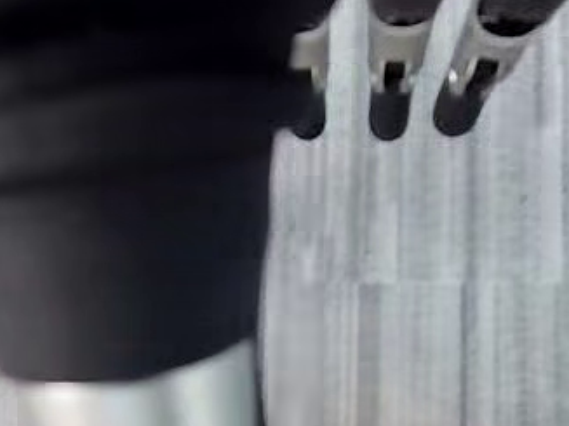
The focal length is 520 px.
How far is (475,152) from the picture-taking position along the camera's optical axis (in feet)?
1.874

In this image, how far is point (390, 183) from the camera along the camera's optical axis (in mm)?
614

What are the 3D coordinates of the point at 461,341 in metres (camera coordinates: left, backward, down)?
(-0.187, -0.536, 0.136)

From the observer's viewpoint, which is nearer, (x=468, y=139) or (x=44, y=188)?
(x=44, y=188)

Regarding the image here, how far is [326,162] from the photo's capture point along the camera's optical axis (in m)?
0.666

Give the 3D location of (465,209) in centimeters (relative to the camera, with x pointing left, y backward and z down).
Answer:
(-19.7, -56.3, -0.4)

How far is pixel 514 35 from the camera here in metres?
0.131

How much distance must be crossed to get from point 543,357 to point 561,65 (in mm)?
303

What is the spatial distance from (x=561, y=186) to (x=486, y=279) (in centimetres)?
11.9

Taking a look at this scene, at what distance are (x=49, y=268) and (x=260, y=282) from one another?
0.024m

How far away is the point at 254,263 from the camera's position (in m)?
0.061

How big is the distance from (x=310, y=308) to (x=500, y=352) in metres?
0.223

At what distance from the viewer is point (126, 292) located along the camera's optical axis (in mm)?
53

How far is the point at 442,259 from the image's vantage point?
0.563 m

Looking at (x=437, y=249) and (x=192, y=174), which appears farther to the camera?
(x=437, y=249)

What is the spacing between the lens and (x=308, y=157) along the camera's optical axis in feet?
2.242

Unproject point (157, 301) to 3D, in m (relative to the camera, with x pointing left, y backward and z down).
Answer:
(0.013, -0.054, 0.009)

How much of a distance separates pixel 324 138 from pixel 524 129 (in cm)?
23.8

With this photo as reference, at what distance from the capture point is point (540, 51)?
0.561 meters

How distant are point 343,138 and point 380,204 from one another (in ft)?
0.337

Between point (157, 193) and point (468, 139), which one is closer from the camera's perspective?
point (157, 193)
